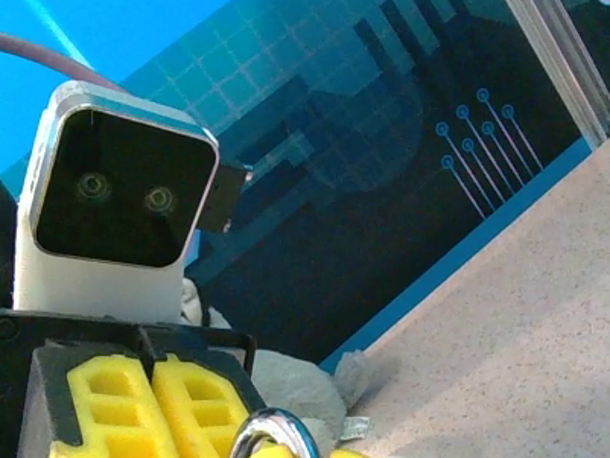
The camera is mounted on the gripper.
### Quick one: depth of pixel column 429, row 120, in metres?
Around 0.778 metres

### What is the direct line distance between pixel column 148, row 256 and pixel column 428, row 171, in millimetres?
Around 654 millimetres

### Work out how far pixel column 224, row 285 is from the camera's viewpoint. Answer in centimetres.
Around 72.1 centimetres

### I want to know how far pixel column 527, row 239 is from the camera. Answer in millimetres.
Around 671 millimetres

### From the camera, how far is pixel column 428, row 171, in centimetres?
Around 78.4 centimetres

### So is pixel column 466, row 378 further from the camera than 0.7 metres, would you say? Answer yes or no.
No

